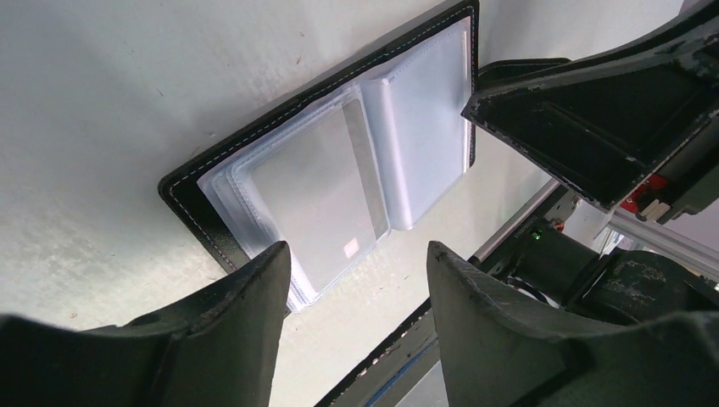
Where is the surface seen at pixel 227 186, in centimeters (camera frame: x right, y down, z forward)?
(-4.7, -0.6, 12.8)

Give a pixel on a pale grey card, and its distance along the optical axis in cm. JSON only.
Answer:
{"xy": [309, 199], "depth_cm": 15.2}

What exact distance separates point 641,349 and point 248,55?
122 mm

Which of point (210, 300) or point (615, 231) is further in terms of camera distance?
point (615, 231)

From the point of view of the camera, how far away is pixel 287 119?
136mm

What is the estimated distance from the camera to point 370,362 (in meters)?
0.302

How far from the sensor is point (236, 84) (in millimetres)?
120

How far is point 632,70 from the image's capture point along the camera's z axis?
0.463ft

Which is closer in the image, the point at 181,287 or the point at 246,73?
the point at 246,73

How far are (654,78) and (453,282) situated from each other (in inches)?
4.78

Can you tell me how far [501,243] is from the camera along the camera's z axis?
34.9 centimetres

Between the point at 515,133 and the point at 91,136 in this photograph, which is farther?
the point at 515,133

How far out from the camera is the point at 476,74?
193mm

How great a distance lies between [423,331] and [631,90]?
0.838ft

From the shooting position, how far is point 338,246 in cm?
17.6

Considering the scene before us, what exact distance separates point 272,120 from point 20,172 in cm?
7.2

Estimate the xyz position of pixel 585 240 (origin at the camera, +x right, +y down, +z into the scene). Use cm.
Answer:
(35.9, 5.7, 57.9)

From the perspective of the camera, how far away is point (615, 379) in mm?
43
